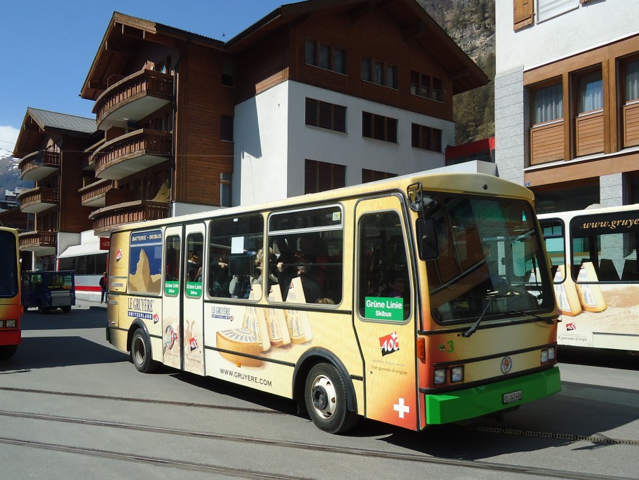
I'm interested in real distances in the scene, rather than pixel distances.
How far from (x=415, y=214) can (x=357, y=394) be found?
191 centimetres

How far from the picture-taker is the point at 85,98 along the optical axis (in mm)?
42637

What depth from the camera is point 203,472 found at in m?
5.14

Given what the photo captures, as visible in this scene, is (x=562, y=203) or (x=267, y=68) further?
(x=267, y=68)

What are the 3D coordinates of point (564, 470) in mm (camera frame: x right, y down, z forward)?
(2106, 1982, 5073)

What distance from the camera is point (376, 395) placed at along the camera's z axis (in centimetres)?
578

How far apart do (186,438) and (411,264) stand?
304 centimetres

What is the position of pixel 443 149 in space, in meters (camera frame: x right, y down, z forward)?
(7.02, -5.08, 33.94)

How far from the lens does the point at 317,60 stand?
28.3 meters

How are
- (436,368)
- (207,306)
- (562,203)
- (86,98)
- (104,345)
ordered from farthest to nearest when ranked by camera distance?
(86,98)
(562,203)
(104,345)
(207,306)
(436,368)

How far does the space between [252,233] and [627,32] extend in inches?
524

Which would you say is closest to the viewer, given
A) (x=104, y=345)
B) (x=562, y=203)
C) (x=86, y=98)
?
(x=104, y=345)

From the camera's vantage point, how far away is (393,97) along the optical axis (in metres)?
31.6

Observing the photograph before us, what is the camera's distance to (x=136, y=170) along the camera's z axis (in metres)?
34.7

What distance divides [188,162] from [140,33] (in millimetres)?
8128

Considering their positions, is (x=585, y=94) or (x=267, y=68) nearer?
(x=585, y=94)

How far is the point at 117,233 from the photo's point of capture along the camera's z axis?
11.9 metres

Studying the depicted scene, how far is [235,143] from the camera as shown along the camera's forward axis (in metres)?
30.6

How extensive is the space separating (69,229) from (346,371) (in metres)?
44.5

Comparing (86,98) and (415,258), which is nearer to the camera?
(415,258)

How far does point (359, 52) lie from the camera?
30362 mm

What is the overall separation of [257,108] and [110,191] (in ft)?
43.0

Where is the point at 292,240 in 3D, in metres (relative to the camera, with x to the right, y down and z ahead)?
(-0.32, 0.00, 7.06)
